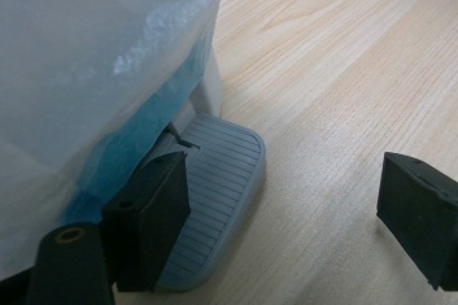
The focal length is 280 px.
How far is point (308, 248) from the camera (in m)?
0.108
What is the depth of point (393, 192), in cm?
8.5
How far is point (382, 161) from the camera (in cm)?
12.6
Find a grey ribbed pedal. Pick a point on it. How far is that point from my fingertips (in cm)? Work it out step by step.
Where the fingertips would meet: at (286, 168), depth: about 11.4 cm
Grey ribbed pedal: at (226, 156), depth: about 12.2 cm
Forward = object depth - fingertip depth = 12.2 - 11.4 = 0.8 cm
Right of the fingertips: about -2.5 cm
Down from the fingertips: about -0.4 cm
Straight-line distance = sqrt(forward^2 + right^2 + down^2) = sqrt(0.8^2 + (-2.5)^2 + (-0.4)^2) = 2.7 cm
